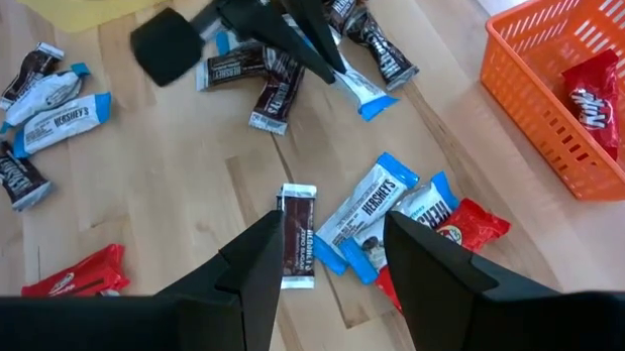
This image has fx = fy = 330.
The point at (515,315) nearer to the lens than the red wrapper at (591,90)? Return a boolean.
True
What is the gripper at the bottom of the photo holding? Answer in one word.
Nothing
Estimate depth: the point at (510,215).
24.0 centimetres.
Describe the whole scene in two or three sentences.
Small wrapped bars in dark brown, white and blue, and red wrappers are scattered over a light wooden table. An orange plastic basket on the right has a red packet in it. Black gripper fingers show at the bottom, and another black robotic tool reaches in from the top.
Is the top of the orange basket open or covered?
Open, with no lid
